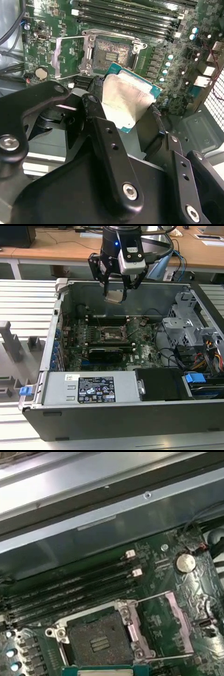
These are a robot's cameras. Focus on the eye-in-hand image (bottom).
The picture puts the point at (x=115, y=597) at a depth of 32.8cm.
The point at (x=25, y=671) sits 30.9cm from the camera.
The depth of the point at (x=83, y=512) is 18.8cm.
